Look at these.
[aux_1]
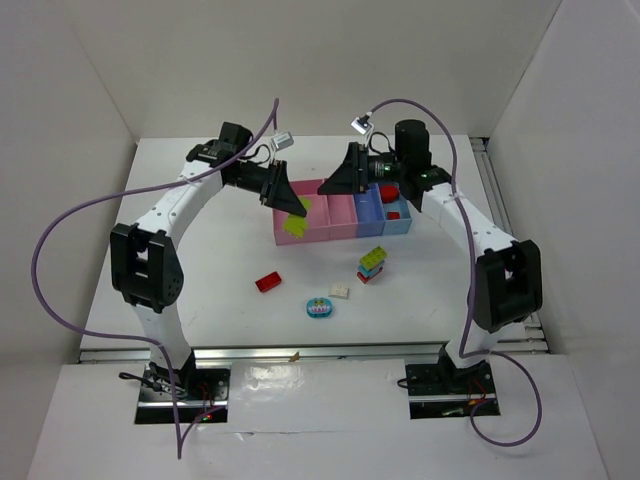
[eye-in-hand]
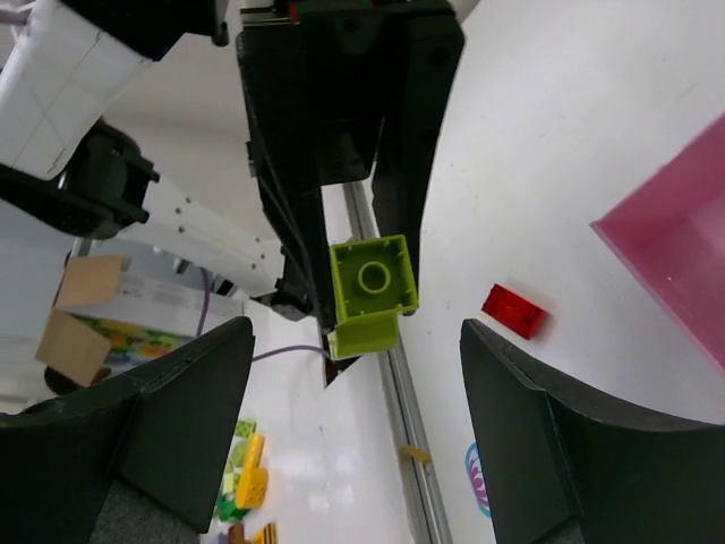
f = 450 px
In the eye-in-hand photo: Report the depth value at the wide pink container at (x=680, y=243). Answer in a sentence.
From where the picture was taken, the wide pink container at (x=680, y=243) is about 33.5 centimetres away.
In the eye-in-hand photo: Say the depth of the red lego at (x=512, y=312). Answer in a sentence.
The distance from the camera to the red lego at (x=512, y=312) is 41.8 centimetres.
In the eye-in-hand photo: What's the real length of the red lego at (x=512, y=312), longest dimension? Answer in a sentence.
The object referred to as the red lego at (x=512, y=312) is roughly 6.1 centimetres long.
